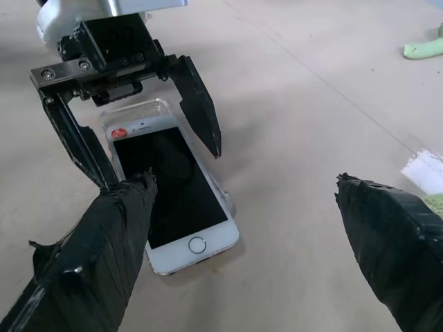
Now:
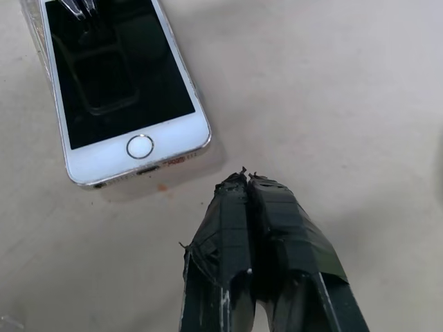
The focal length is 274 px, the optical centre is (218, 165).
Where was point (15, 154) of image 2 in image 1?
hidden
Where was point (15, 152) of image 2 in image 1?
hidden
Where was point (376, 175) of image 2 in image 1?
hidden
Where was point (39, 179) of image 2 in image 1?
hidden
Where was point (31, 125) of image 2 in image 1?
hidden
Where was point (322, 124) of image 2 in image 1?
[316, 210]
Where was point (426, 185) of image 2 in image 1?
hidden
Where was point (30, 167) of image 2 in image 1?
hidden
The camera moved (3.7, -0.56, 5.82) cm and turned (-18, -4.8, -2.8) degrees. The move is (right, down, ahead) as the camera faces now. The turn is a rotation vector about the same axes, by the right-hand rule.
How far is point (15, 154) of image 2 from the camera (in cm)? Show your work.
Same point in image 1: hidden, so can't triangulate
Depth by eye ≈ 12.5 cm
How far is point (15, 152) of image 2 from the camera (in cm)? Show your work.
Same point in image 1: hidden, so can't triangulate
Depth by eye ≈ 12.5 cm
